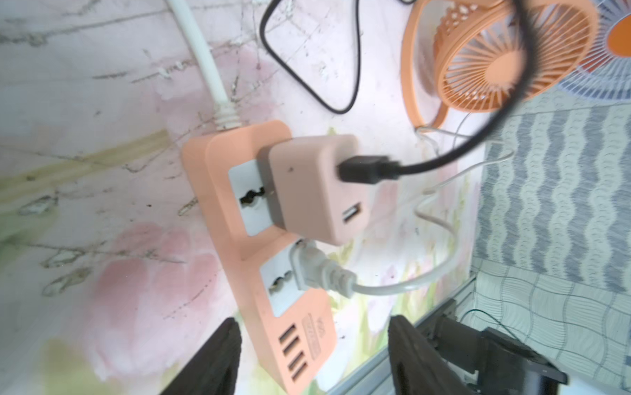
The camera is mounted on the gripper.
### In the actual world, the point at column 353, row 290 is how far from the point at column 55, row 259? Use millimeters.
127 millimetres

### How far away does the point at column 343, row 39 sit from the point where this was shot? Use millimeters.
192 millimetres

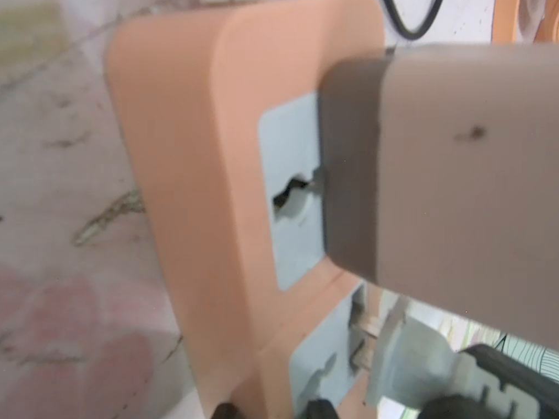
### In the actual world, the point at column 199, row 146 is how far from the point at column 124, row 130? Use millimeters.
23 millimetres

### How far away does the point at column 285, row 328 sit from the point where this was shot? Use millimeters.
76 millimetres

